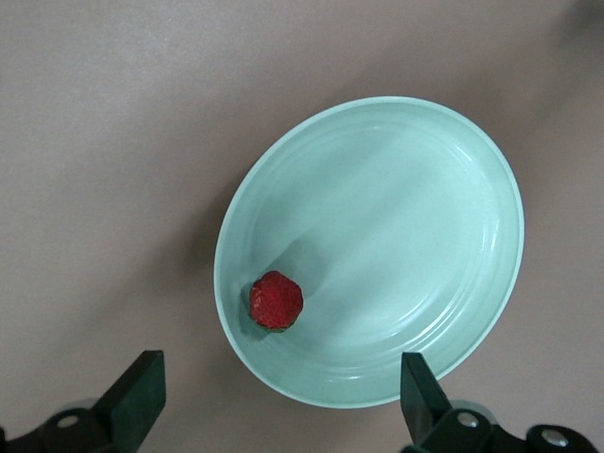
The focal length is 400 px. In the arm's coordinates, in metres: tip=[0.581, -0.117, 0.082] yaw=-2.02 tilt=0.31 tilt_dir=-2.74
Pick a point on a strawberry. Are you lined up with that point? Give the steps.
Strawberry: at (275, 297)
Where the gripper would land: (262, 285)
Gap right in the picture ≈ 0.007 m
Gap up in the picture ≈ -0.005 m
Picture right, in the arm's axes = (cos(yaw), sin(yaw)) = (cos(-2.02), sin(-2.02)) = (-0.434, -0.901)
Picture up, in the arm's axes = (-sin(yaw), cos(yaw)) = (0.901, -0.434)
Move = gap right × picture right + gap up × picture up = 0.007 × (-0.434, -0.901) + (-0.005) × (0.901, -0.434) = (-0.008, -0.004) m
Goal = tip + move = (0.581, -0.117) + (-0.008, -0.004) = (0.573, -0.121) m
Distance to move = √((-0.008)² + (-0.004)²) = 0.009 m
Lined up (within 0.02 m)? 0.009 < 0.02, so yes
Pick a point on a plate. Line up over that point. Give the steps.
Plate: at (385, 204)
Where the gripper would land: (262, 285)
Gap right in the picture ≈ 0.081 m
Gap up in the picture ≈ 0.036 m
Picture right, in the arm's axes = (cos(yaw), sin(yaw)) = (cos(-2.02), sin(-2.02)) = (-0.434, -0.901)
Picture up, in the arm's axes = (-sin(yaw), cos(yaw)) = (0.901, -0.434)
Move = gap right × picture right + gap up × picture up = 0.081 × (-0.434, -0.901) + 0.036 × (0.901, -0.434) = (-0.003, -0.089) m
Goal = tip + move = (0.581, -0.117) + (-0.003, -0.089) = (0.578, -0.206) m
Distance to move = √((-0.003)² + (-0.089)²) = 0.089 m
Already lined up (within 0.02 m)? 0.089 ≥ 0.02, so no
